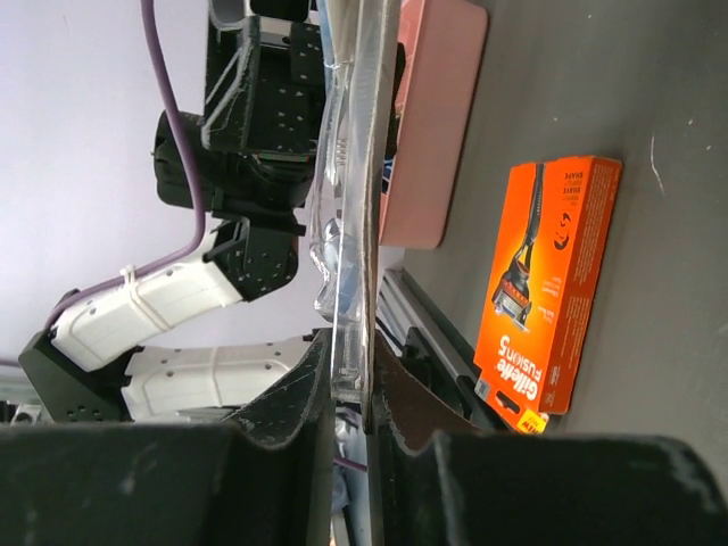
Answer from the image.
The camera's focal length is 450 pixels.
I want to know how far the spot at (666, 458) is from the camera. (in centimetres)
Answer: 3.3 centimeters.
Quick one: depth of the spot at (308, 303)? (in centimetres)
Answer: 81.2 centimeters.
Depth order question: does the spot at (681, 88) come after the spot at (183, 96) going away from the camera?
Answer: No.
